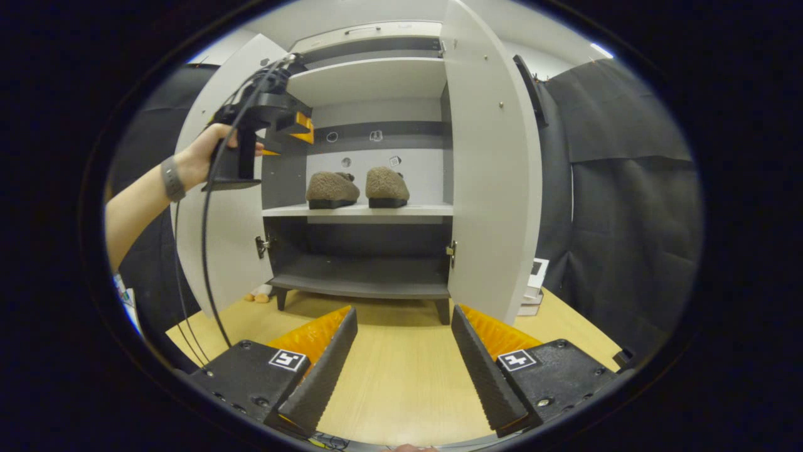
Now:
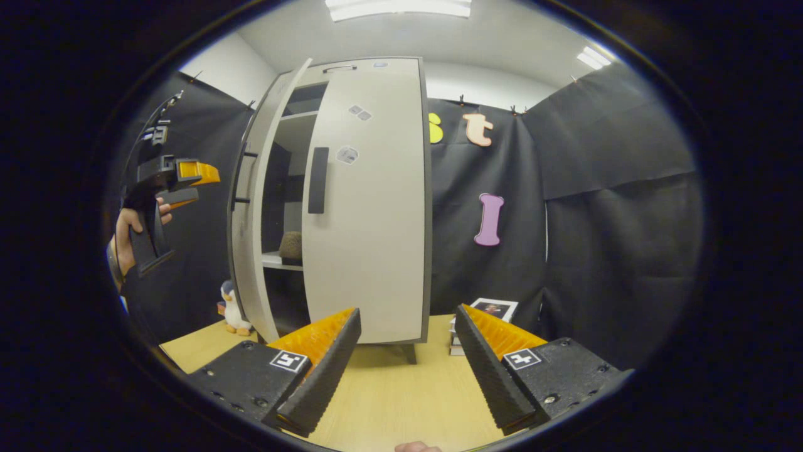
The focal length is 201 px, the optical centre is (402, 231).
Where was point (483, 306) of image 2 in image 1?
hidden
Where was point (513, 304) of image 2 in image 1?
[544, 261]
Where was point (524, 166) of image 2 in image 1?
[550, 128]
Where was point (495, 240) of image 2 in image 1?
hidden
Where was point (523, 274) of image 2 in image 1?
[549, 235]
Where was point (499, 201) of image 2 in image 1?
hidden
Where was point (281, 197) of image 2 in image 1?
[303, 149]
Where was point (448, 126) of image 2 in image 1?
hidden
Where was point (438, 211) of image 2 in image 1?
hidden
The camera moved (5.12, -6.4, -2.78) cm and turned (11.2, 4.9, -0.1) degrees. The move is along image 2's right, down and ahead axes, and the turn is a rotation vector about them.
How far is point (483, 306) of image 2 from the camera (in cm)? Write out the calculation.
Same point in image 1: hidden, so can't triangulate
Estimated depth ≈ 67.0 cm
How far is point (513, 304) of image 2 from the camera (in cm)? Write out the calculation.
Same point in image 1: (544, 261)
Lens distortion: too large to triangulate
Estimated depth ≈ 62.2 cm
